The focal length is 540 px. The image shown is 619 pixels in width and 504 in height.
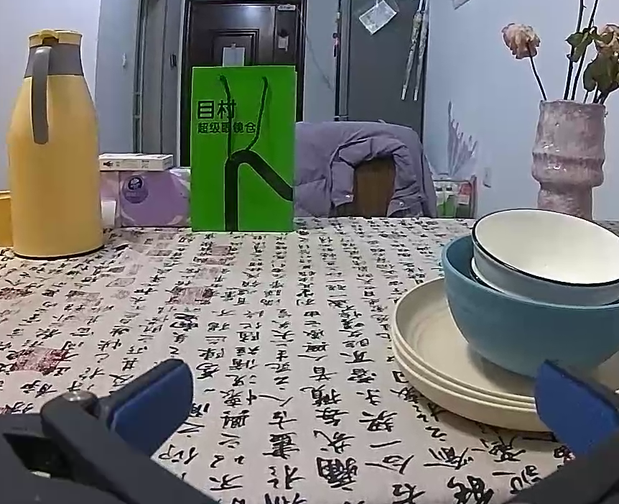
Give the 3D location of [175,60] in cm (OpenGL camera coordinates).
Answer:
(-133.5, 183.6, -489.5)

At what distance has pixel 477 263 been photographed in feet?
1.131

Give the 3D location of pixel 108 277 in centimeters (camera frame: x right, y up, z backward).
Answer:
(-24.2, -3.2, -61.5)

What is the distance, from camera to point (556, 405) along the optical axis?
12.1 cm

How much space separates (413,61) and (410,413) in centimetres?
335.8

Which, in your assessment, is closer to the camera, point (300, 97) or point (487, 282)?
point (487, 282)

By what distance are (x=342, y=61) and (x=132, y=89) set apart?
60.55 inches

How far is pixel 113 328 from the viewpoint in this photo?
1.522ft

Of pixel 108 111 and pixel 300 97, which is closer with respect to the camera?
pixel 108 111

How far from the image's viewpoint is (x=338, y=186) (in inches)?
61.68

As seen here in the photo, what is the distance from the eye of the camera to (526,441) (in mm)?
292

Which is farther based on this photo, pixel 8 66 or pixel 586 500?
pixel 8 66

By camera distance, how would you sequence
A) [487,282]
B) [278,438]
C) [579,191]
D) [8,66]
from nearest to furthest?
[278,438]
[487,282]
[579,191]
[8,66]

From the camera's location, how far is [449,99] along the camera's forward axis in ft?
9.422

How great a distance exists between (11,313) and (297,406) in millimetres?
332

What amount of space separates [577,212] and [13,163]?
0.924 metres

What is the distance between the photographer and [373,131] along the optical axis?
1.582 meters

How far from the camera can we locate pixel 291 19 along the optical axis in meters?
4.972

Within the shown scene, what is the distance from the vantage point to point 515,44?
878mm

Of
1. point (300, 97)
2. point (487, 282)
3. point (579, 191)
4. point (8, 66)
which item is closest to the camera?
point (487, 282)

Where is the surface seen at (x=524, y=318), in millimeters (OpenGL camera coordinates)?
(121, -38, -286)

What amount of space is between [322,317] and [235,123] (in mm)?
465

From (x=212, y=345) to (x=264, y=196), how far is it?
0.478 meters
